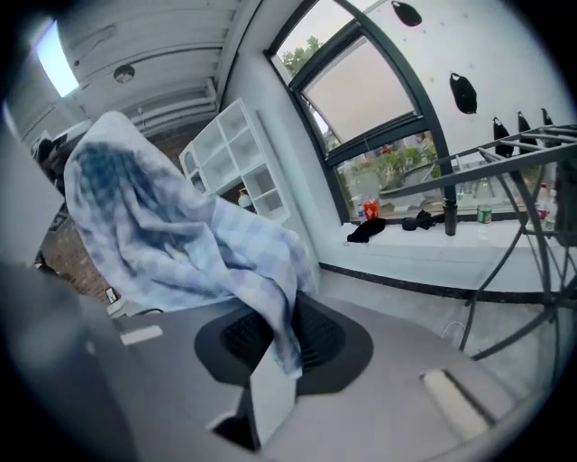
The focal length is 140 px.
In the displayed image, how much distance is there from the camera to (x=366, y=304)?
0.842 metres

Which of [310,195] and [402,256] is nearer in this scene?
[402,256]

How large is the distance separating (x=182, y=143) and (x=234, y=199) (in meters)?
1.161

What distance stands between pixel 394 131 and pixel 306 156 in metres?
0.702

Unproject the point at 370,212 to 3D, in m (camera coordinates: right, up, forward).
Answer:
(0.698, 0.116, 1.062)

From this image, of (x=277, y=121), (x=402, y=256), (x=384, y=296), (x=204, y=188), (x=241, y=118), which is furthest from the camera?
(x=204, y=188)

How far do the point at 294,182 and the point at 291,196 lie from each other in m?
0.134

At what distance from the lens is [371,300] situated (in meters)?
0.845

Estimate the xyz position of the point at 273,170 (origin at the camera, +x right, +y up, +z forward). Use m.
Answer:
(-0.132, 0.456, 1.076)

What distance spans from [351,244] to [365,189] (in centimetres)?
51.8

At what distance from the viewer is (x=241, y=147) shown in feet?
3.959

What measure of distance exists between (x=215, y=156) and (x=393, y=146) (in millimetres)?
1547

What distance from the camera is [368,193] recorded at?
110.2 cm

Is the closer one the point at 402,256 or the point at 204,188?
the point at 402,256

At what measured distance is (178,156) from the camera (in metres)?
1.387

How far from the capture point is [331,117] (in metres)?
0.998

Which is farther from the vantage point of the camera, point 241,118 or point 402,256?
point 241,118

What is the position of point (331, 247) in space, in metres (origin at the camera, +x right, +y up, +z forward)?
(0.390, -0.202, 1.231)

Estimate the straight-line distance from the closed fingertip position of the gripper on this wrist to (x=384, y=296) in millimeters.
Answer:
1109

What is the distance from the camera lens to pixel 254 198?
120.7 cm

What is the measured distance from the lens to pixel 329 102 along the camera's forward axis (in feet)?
3.010

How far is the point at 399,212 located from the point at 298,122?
1181mm

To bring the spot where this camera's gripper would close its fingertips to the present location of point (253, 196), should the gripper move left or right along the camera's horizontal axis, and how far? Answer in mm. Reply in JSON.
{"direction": "left", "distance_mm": 323}

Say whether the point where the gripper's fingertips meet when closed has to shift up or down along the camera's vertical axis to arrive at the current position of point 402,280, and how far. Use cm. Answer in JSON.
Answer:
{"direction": "down", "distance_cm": 33.3}

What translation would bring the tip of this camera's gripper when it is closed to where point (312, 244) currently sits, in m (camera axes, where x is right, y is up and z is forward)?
(0.250, -0.139, 1.321)

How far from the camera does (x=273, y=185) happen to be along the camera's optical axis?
4.327 feet

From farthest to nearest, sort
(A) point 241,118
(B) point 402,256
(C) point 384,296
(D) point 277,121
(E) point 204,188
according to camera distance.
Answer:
1. (E) point 204,188
2. (A) point 241,118
3. (D) point 277,121
4. (C) point 384,296
5. (B) point 402,256
